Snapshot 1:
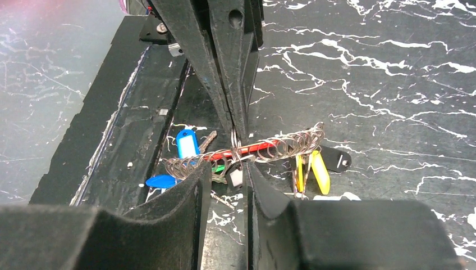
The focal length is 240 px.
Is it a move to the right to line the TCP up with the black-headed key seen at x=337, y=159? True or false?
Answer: true
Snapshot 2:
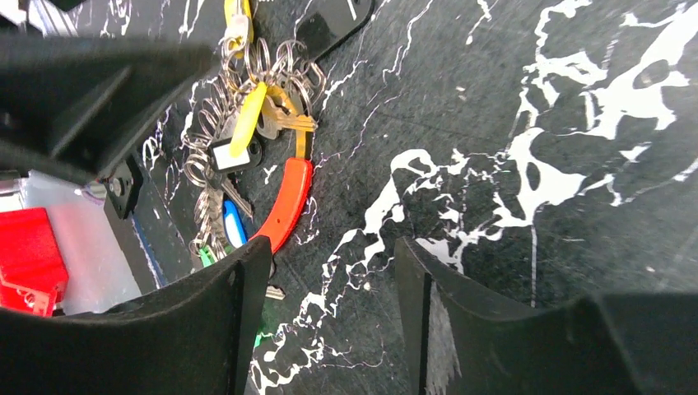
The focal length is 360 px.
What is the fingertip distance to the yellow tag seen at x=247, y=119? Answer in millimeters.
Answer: about 97 millimeters
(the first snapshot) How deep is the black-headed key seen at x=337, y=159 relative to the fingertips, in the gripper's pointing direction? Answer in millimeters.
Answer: about 62 millimeters
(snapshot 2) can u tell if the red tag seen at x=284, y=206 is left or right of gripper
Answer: left
